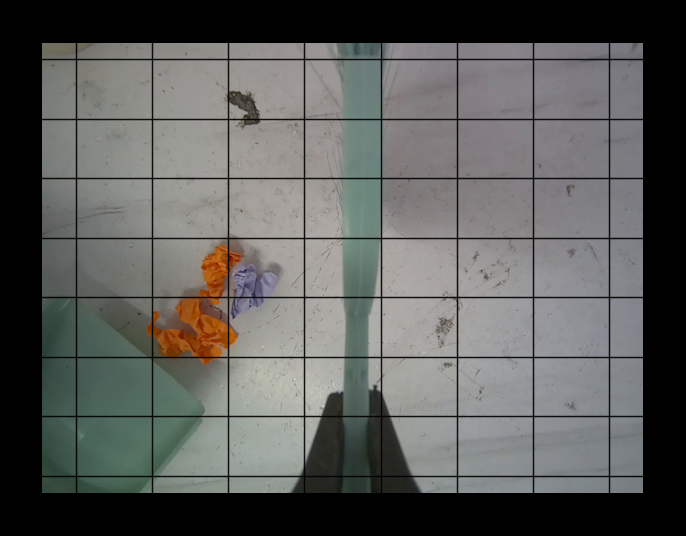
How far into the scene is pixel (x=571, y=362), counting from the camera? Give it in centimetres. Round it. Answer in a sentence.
Its depth is about 25 cm.
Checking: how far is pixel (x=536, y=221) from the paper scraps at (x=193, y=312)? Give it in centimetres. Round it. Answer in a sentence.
The distance is about 32 cm.
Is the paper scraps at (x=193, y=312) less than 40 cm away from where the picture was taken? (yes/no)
yes
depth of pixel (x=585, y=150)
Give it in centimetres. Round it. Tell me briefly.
About 23 cm from the camera.
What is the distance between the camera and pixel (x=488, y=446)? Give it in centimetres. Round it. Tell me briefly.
25 cm.
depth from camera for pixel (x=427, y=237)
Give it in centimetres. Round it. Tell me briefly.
Somewhere near 23 cm.
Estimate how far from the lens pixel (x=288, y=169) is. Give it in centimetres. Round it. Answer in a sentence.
It's about 22 cm away.
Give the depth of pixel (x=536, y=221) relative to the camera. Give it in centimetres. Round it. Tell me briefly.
Depth: 23 cm.
